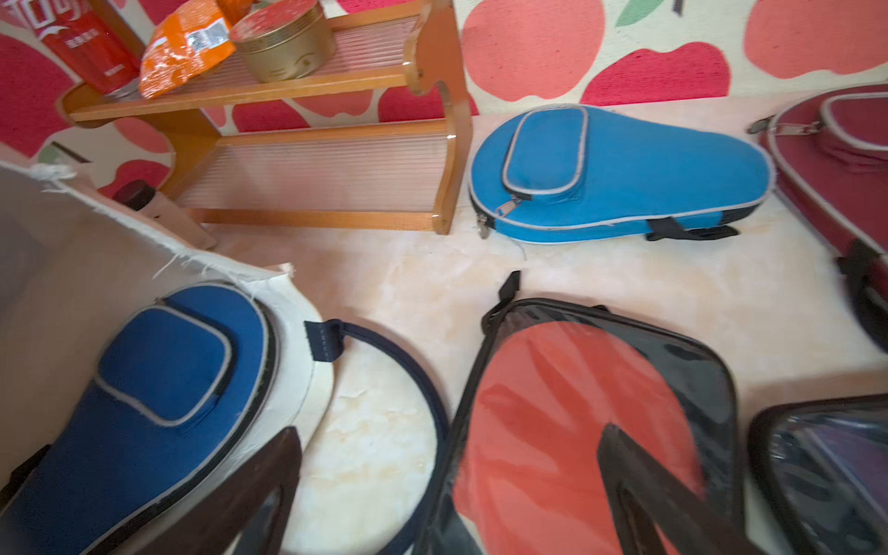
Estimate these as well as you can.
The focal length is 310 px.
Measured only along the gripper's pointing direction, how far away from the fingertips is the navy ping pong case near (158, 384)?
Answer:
Around 15.4 cm to go.
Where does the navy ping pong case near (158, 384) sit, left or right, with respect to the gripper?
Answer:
It's left for the navy ping pong case near (158, 384).
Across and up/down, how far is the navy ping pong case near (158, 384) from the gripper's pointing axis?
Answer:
The sideways and vertical offset from the gripper's axis to the navy ping pong case near (158, 384) is 27.7 cm to the left and 13.7 cm down.
